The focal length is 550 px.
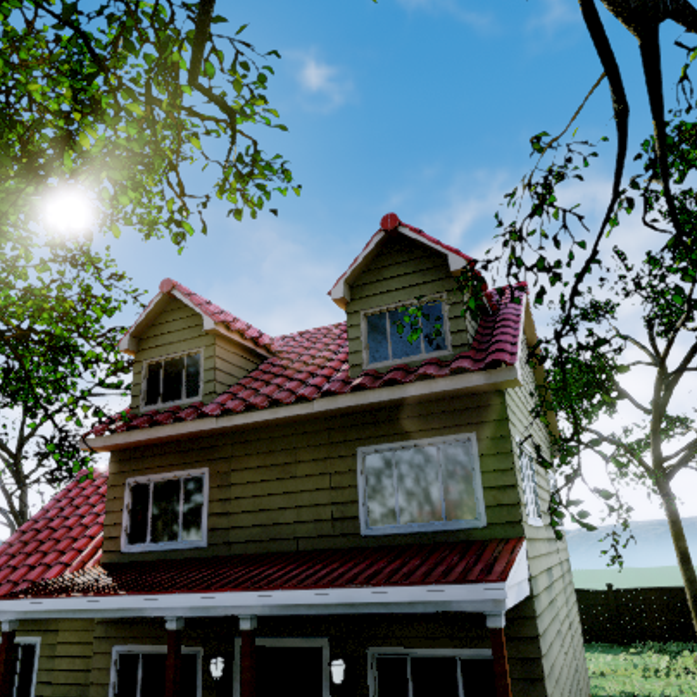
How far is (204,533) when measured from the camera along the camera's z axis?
9.87 meters

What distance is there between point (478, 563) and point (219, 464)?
17.6 feet

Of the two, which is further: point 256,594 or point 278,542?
point 278,542

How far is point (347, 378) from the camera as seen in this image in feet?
31.2

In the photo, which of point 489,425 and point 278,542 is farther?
point 278,542

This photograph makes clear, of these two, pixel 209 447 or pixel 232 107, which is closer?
pixel 232 107

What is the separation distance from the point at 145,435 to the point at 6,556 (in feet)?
20.9

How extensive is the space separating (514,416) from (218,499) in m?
5.44

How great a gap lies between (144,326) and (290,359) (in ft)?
10.4

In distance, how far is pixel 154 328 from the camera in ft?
39.2

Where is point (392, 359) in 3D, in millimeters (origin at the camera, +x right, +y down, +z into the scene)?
(767, 219, 9400)

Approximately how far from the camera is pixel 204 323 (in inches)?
434

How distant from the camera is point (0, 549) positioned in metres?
13.9

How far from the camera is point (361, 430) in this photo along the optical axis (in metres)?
9.20

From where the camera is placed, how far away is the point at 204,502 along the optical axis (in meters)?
10.1

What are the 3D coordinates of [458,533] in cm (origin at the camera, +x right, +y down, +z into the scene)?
(164, 277, 803)

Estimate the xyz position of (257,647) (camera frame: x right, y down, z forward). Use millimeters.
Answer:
(-1460, 4896, 8861)

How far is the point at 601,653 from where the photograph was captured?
18342 millimetres

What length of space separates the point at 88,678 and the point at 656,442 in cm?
1725

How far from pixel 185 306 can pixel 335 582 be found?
7082 mm

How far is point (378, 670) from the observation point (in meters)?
7.97

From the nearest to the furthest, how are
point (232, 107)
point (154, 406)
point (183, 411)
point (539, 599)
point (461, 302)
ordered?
point (232, 107), point (539, 599), point (461, 302), point (183, 411), point (154, 406)

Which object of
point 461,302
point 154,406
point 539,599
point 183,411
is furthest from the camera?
point 154,406
